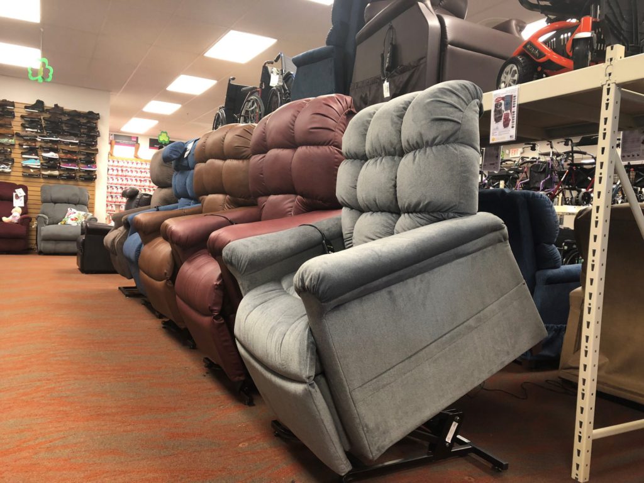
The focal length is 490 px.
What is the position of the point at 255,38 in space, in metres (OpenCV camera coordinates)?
(-0.85, -2.57, 6.25)

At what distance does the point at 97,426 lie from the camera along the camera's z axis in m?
1.66

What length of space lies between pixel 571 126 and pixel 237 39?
16.7 feet

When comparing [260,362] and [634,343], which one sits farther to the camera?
[634,343]

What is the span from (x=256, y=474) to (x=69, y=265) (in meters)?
6.04

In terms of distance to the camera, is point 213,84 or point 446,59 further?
point 213,84

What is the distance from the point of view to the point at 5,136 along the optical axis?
8453mm

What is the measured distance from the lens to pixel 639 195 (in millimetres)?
4633

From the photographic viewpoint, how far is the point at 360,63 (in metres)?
2.55

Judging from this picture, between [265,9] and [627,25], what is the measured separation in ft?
15.1

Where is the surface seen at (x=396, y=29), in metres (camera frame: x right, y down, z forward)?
(0.33, -0.93, 2.18)

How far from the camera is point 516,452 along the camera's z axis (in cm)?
151

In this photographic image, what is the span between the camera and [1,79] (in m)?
8.48

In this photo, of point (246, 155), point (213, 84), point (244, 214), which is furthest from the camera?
point (213, 84)

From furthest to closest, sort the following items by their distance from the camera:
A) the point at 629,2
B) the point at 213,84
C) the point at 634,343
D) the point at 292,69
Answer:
the point at 213,84 → the point at 292,69 → the point at 634,343 → the point at 629,2

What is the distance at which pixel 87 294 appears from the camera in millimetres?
4246

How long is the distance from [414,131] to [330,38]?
1947 mm

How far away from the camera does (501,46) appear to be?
7.26 ft

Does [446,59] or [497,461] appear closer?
[497,461]

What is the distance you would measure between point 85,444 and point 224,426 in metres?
0.43

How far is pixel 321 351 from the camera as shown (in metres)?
1.12

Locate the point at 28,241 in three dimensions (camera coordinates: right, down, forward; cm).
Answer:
(-486, 1, 819)

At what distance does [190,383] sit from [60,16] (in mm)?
5514
